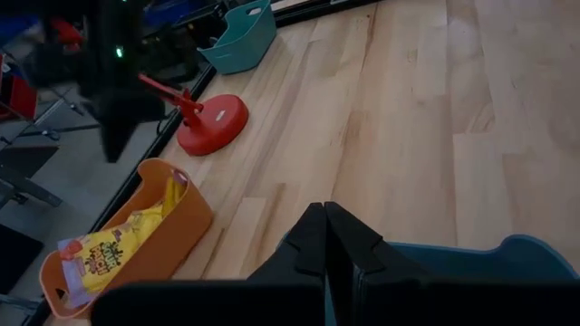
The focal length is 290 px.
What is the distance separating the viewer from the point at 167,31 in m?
2.61

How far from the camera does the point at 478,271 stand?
23.5 centimetres

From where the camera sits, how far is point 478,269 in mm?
234

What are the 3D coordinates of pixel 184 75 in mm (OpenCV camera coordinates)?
(-1102, -924, 2996)

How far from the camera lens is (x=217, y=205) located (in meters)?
0.44

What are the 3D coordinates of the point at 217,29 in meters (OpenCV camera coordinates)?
(-0.608, -1.120, 2.398)

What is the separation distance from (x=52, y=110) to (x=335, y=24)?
4.10m

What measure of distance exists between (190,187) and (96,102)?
0.475ft

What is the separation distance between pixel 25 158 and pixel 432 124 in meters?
4.14

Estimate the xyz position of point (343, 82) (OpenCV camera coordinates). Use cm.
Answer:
(9.2, -14.6, 51.8)

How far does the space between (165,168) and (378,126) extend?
32.1 cm

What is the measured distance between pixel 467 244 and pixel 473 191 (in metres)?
0.06

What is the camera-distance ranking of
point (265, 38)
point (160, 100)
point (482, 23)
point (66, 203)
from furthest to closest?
point (66, 203) > point (265, 38) > point (482, 23) > point (160, 100)

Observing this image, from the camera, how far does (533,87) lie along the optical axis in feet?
1.20

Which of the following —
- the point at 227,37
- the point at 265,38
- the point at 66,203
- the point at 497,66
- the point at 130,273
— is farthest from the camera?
the point at 66,203

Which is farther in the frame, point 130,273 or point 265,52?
point 265,52

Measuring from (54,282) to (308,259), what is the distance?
45.4cm

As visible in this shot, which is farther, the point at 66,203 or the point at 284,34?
the point at 66,203

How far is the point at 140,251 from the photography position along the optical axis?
0.35 metres

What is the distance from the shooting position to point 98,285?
357mm

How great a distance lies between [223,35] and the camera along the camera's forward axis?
759 millimetres

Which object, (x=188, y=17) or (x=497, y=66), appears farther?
(x=188, y=17)

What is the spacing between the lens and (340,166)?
40.1 centimetres
